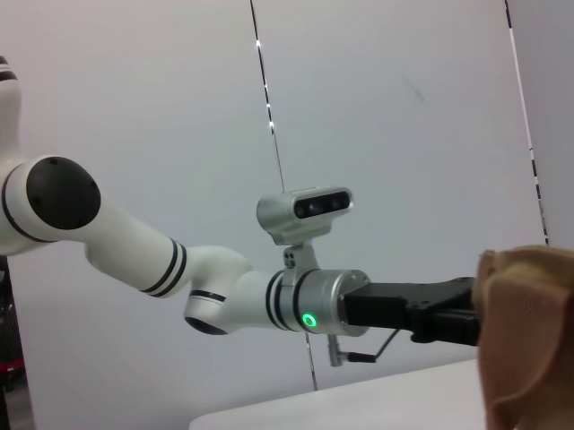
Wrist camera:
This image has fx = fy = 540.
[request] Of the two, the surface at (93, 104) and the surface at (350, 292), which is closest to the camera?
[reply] The surface at (350, 292)
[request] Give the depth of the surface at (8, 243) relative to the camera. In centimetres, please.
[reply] Roughly 48 centimetres
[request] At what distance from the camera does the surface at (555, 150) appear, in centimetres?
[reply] Roughly 84 centimetres
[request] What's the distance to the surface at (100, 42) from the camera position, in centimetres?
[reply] Roughly 81 centimetres
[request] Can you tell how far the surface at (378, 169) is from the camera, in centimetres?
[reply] Roughly 86 centimetres
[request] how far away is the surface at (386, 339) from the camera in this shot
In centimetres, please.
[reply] Roughly 85 centimetres
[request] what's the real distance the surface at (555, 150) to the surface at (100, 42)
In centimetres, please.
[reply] Roughly 71 centimetres
